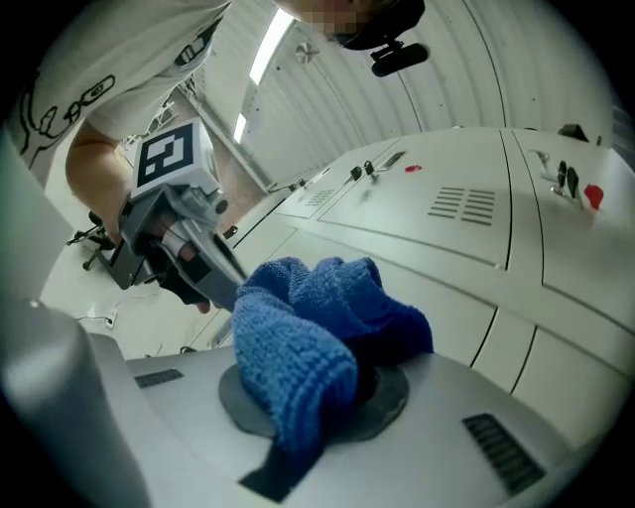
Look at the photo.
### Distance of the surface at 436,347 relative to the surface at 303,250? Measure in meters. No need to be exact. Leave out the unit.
0.19

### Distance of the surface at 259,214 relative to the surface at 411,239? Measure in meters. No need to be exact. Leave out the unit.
4.47

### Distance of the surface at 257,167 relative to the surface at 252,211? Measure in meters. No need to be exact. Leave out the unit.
1.39

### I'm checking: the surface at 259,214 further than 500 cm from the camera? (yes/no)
No

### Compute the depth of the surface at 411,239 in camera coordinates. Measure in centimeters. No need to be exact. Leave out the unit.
13

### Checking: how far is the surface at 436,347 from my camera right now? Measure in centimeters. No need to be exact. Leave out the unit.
7

